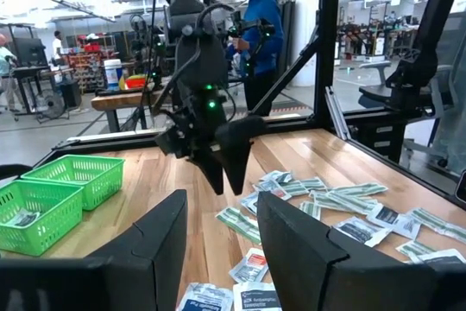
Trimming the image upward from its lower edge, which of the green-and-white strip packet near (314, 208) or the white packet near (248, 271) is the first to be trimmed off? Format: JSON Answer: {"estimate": "the white packet"}
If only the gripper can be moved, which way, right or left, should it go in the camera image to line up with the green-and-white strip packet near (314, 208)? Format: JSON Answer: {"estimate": "right"}
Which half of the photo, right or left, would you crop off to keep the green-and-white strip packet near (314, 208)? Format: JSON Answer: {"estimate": "left"}
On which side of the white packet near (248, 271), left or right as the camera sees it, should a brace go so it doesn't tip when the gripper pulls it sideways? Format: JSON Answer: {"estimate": "left"}
